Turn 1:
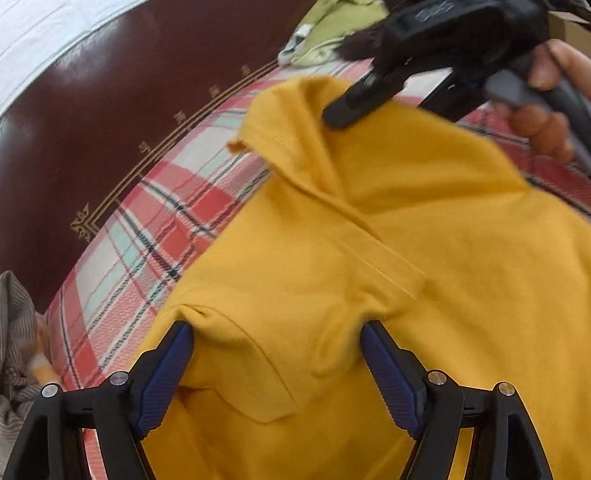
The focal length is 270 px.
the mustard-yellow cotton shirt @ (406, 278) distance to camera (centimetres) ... 11.6
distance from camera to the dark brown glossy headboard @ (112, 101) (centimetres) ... 25.7
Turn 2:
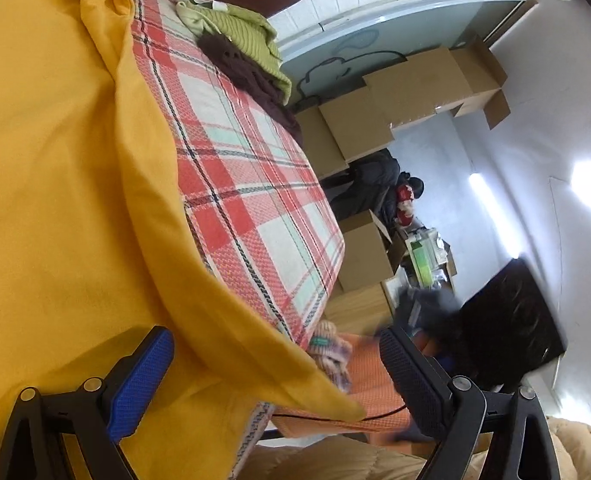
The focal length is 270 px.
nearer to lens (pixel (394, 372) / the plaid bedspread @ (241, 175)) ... pixel (394, 372)
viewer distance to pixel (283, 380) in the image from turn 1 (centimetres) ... 10.2
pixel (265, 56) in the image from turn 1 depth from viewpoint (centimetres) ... 39.6
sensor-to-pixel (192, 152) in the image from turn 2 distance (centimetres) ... 21.6
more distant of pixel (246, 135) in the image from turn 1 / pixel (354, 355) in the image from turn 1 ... pixel (246, 135) in the image from turn 1
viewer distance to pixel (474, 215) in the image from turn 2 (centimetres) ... 226.5
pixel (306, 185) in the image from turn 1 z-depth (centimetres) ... 14.3
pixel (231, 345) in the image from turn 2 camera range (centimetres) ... 11.8
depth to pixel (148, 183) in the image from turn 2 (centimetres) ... 11.5
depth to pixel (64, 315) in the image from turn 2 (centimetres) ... 7.3
